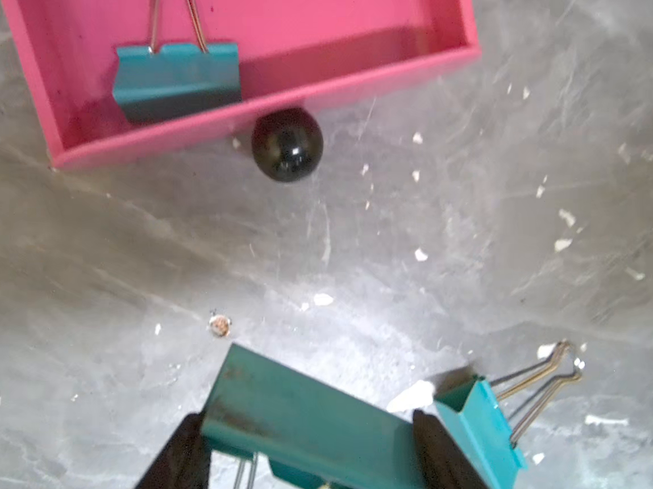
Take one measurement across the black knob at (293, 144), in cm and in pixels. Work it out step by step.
Actual span ~ 3.0 cm
Opposite edges: (252, 154), (323, 137)
Span in pixels = sqrt((323 - 252)**2 + (154 - 137)**2) = 73 px
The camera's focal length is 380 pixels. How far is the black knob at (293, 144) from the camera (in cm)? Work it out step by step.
Distance = focal length * actual span / span in pixels = 380 * 3.0 / 73 = 15.6 cm
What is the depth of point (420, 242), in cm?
19.6
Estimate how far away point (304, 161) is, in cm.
15.5
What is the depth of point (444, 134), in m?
0.197
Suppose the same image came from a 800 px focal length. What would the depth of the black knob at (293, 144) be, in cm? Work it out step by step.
Distance = focal length * actual span / span in pixels = 800 * 3.0 / 73 = 32.9 cm
